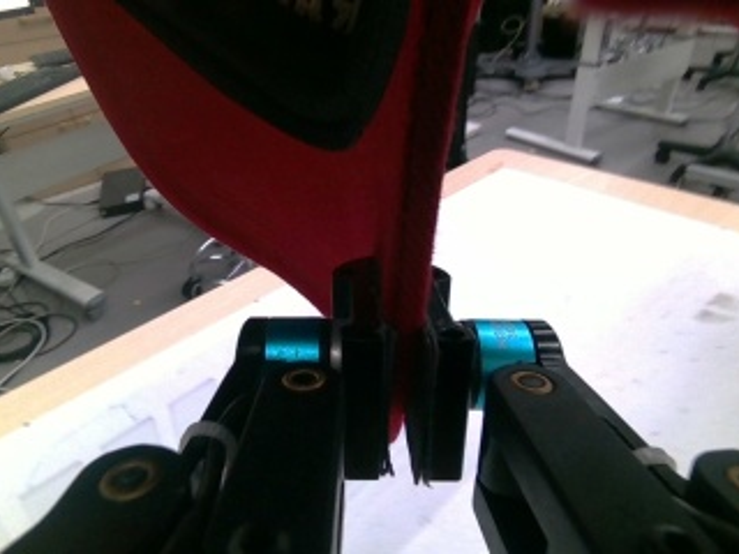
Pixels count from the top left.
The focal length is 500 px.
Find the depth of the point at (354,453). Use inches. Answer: ~3.4 in
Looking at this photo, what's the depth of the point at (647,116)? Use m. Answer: ~2.710 m
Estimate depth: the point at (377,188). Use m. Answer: ~0.088 m
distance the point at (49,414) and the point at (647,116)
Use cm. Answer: ~304.9 cm
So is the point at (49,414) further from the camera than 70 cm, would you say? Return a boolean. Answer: false
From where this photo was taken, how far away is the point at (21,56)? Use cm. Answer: ~198.4 cm
